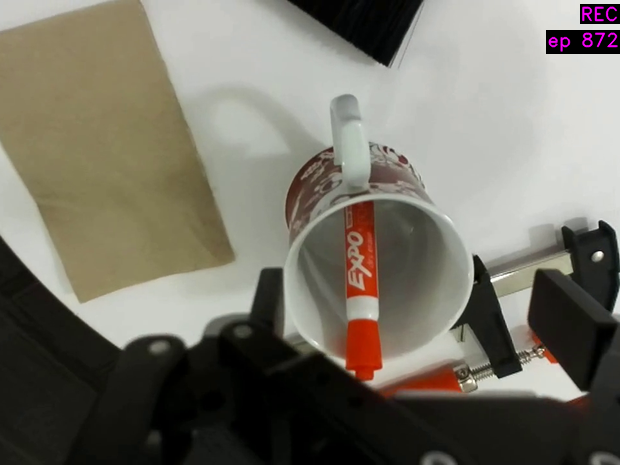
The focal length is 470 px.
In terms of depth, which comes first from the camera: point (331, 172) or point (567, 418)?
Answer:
Point (567, 418), I think.
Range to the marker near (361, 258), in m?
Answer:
Looks like 0.246 metres.
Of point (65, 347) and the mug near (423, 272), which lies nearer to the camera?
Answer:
I'd say the mug near (423, 272).
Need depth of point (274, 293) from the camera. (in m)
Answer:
Close to 0.137 metres.
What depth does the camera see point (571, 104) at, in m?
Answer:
0.282 metres, roughly.
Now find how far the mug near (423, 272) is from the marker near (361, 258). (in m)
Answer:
Roughly 0.047 metres.
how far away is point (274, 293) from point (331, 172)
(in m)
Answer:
approx 0.129 metres
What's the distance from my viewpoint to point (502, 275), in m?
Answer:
It's roughly 0.320 metres from the lens.
